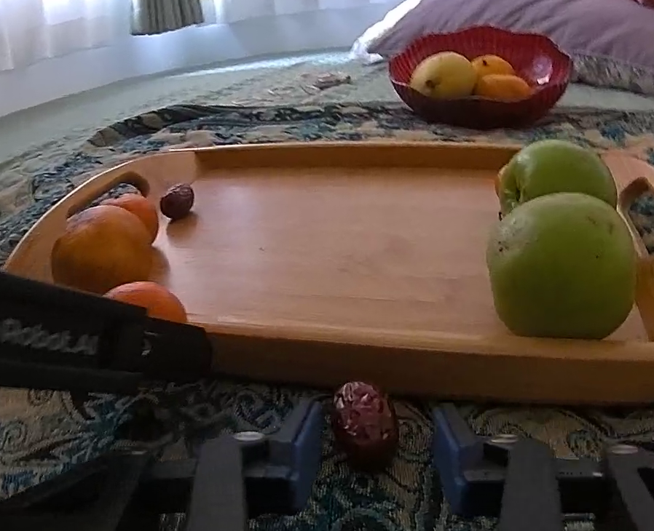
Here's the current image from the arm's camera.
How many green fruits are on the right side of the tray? There are two green fruits on the right side of the tray.
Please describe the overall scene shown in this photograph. A wooden tray holding several pieces of fruit rests on a patterned cloth, with a robotic gripper in the foreground. Behind the tray are a bowl containing more fruit and a purple pillow, while pale curtains hang in the background.
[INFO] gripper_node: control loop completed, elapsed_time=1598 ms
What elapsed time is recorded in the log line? 1598 ms
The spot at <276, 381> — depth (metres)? 0.202 m
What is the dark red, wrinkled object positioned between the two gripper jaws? It appears to be a dried red date.
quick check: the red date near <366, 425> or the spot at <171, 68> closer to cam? the red date near <366, 425>
